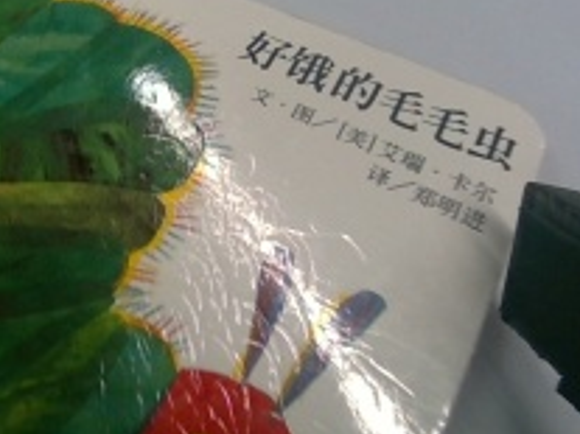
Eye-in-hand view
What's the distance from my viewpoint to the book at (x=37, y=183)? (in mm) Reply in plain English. Maybe 101 mm.
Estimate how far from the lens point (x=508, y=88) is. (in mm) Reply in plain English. Depth: 137 mm.
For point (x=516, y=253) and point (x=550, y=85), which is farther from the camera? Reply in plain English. It would be point (x=550, y=85).
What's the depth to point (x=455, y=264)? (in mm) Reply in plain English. Depth: 106 mm.
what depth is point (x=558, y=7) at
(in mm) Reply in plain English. Estimated at 148 mm.
